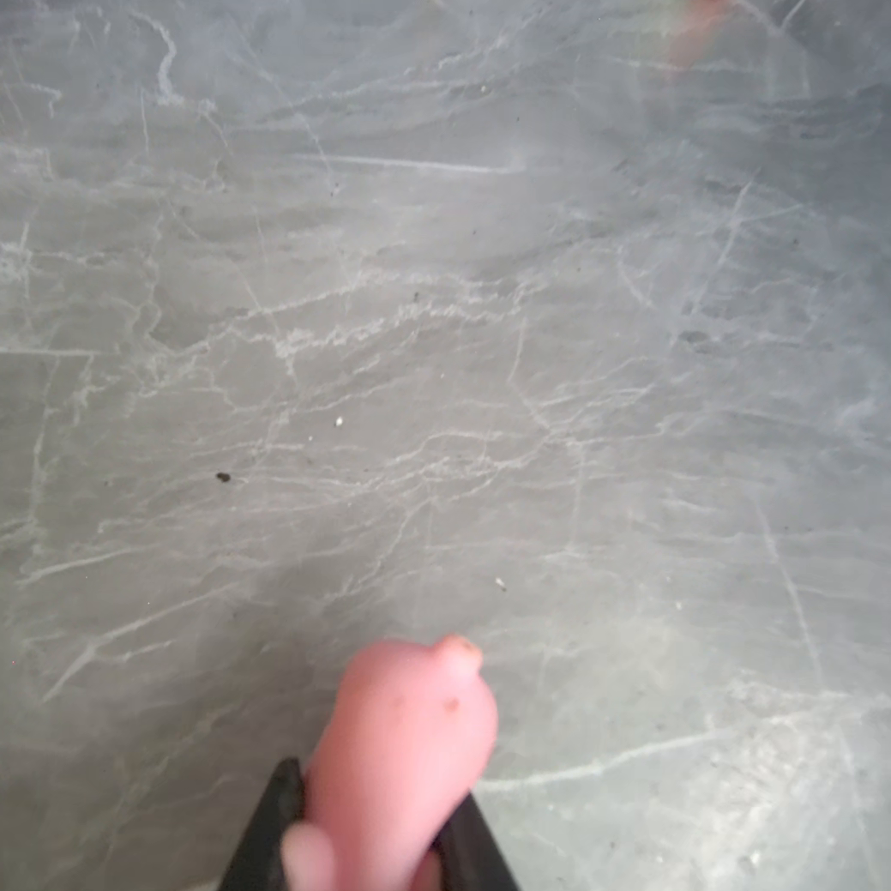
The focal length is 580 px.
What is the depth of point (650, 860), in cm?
11.5
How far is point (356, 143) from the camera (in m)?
0.17
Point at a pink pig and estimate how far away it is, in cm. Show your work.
Pixel: (407, 740)
Edges: (306, 783), (442, 825)
Size in the image = √((442 - 306)² + (825 - 783)²) = 142 px
True size ≈ 1.9 cm
Depth = focal length × true size / size in the image = 580 × 1.9 / 142 = 7.8 cm
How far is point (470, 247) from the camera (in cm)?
16.1
